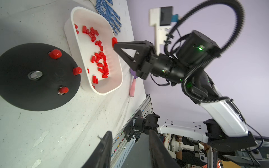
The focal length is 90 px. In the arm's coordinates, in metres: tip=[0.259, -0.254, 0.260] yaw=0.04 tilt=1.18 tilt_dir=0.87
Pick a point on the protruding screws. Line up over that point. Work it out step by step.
Protruding screws: at (55, 53)
Going straight down, the gripper lands at: (42, 122)
Error right in the picture ≈ -0.042 m (measured parallel to the ground, though from here the point appears right of the landing spot)
Error up in the picture ≈ 0.105 m
Picture right, in the arm's axes = (cos(yaw), sin(yaw)) = (cos(0.04), sin(0.04)) = (0.999, 0.040)
Picture up, in the arm's axes = (-sin(yaw), cos(yaw)) = (-0.040, 0.999)
Move = error right × picture right + error up × picture up = -0.042 × (0.999, 0.040) + 0.105 × (-0.040, 0.999) = (-0.046, 0.103) m
New position = tip + move = (0.259, -0.254) + (-0.046, 0.103) = (0.213, -0.151) m
Length of the move = √((-0.046)² + 0.103²) = 0.113 m
Lined up before moving (within 0.02 m)? 0.113 ≥ 0.02, so no
